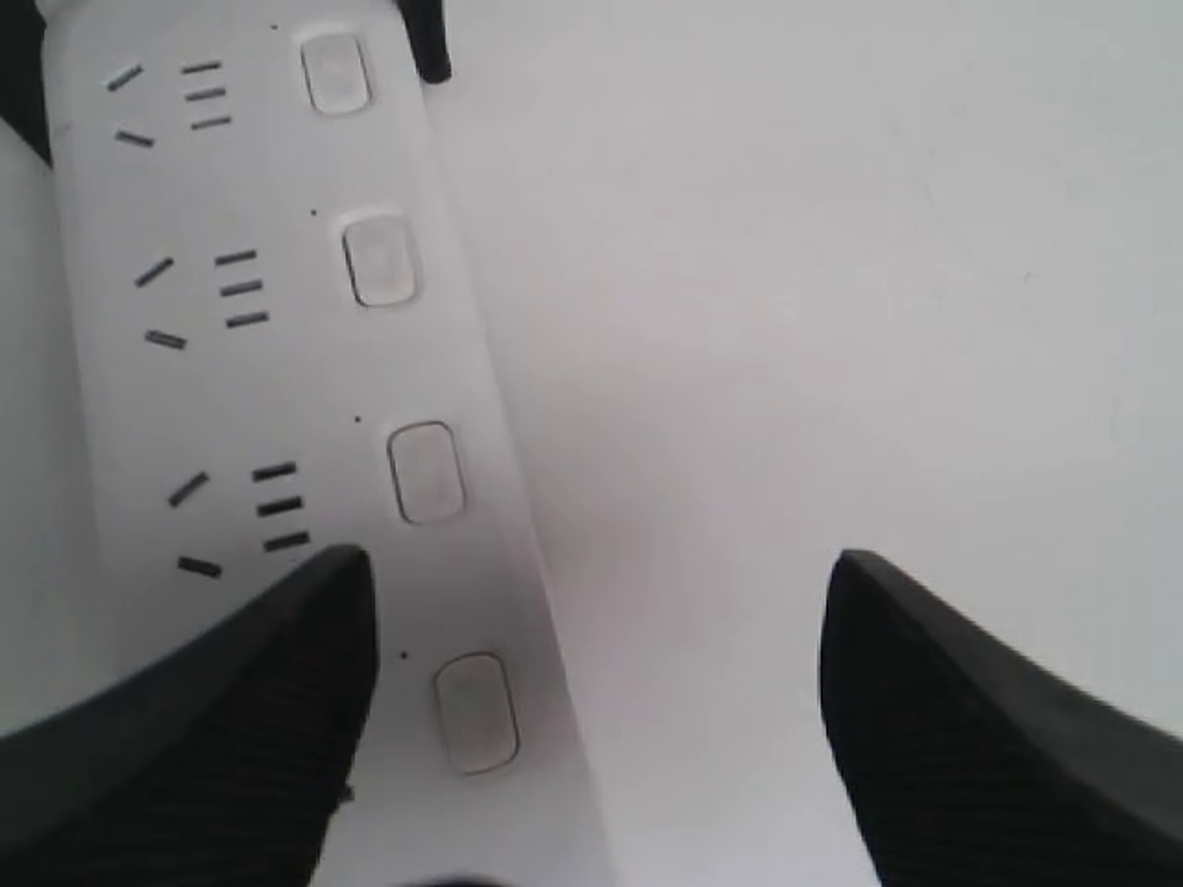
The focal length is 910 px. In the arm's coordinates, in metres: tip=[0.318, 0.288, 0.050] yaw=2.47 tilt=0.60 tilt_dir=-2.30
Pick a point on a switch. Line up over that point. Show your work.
Switch: pixel (472, 712)
Where the gripper would land: (577, 649)
Gap right in the image ≈ -0.018 m
Gap up in the image ≈ -0.009 m
Image right, in the arm's axes = (cos(yaw), sin(yaw)) = (cos(2.47), sin(2.47)) = (-0.783, 0.622)
Image up, in the arm's axes = (-sin(yaw), cos(yaw)) = (-0.622, -0.783)
Move = gap right · image right + gap up · image up = -0.018 · (-0.783, 0.622) + (-0.009) · (-0.622, -0.783) = (0.020, -0.004) m
Goal = tip + move = (0.318, 0.288) + (0.020, -0.004) = (0.338, 0.284) m
Length of the move = √(0.020² + (-0.004)²) = 0.02040 m
Lined up before moving (within 0.02 m)? 0.02040 ≥ 0.02, so no
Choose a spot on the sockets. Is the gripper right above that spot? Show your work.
Sockets: pixel (230, 518)
Where the gripper would land: (577, 649)
Gap right in the image ≈ -0.059 m
Gap up in the image ≈ 0.022 m
Image right, in the arm's axes = (cos(yaw), sin(yaw)) = (cos(2.47), sin(2.47)) = (-0.783, 0.622)
Image up, in the arm's axes = (-sin(yaw), cos(yaw)) = (-0.622, -0.783)
Move = gap right · image right + gap up · image up = -0.059 · (-0.783, 0.622) + 0.022 · (-0.622, -0.783) = (0.033, -0.054) m
Goal = tip + move = (0.318, 0.288) + (0.033, -0.054) = (0.351, 0.234) m
Length of the move = √(0.033² + (-0.054)²) = 0.063 m
Lined up (within 0.02 m)? 0.063 ≥ 0.02, so no
